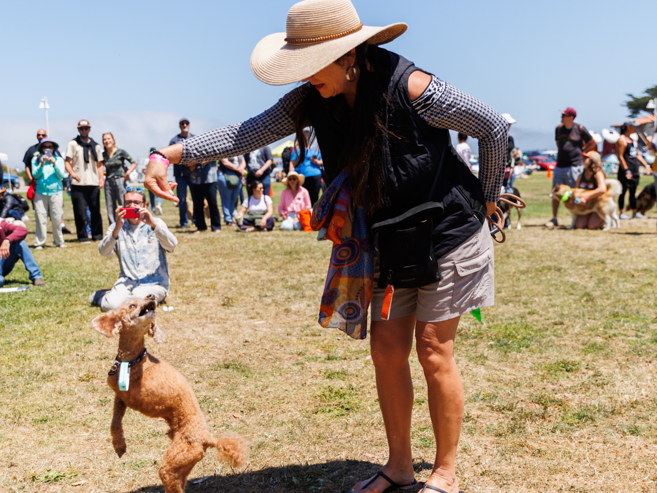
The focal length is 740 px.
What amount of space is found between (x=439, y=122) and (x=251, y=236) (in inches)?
400

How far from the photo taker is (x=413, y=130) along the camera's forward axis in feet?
9.14

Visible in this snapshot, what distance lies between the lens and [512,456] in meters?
3.65

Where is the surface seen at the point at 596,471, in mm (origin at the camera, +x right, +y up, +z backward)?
(1264, -1061, -3446)

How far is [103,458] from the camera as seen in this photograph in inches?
146

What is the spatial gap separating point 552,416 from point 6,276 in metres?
7.18

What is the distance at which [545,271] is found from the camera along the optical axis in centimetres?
881

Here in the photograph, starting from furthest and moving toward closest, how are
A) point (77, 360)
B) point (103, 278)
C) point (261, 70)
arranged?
point (103, 278) > point (77, 360) > point (261, 70)

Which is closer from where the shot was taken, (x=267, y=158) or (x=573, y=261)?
(x=573, y=261)

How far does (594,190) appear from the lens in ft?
42.0

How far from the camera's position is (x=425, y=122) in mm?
2813

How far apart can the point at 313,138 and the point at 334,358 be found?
2494 millimetres

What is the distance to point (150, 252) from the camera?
6423 millimetres

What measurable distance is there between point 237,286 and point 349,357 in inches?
123

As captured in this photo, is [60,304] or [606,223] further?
[606,223]

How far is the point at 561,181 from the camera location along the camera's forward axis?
44.1 ft

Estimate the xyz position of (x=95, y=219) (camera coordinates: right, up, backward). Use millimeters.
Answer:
(-3928, 448, -12576)

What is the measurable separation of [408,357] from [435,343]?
26 cm

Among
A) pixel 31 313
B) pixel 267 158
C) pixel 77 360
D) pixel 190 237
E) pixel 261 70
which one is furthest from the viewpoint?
pixel 267 158

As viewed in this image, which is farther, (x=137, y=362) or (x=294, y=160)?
(x=294, y=160)

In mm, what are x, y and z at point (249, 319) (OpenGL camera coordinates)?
(-723, -665, -6768)

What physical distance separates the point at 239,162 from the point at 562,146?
6.09 metres

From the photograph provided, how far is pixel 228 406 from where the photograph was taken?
4.41 metres
